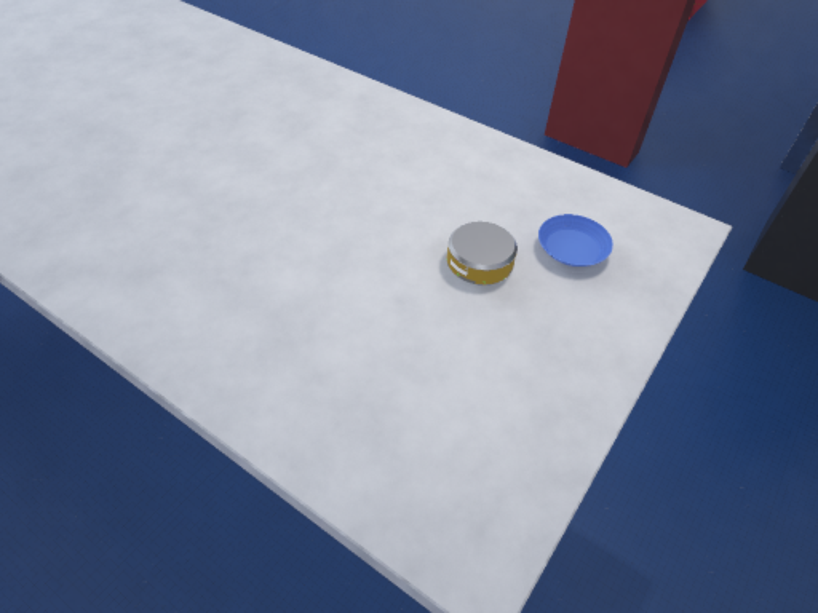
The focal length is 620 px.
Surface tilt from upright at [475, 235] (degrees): 90
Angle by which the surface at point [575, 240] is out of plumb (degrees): 89
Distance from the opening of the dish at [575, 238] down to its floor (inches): 0.6
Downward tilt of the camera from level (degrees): 49
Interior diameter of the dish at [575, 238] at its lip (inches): 3.6
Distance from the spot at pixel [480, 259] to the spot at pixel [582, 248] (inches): 6.1
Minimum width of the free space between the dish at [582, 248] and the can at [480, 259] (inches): 1.4
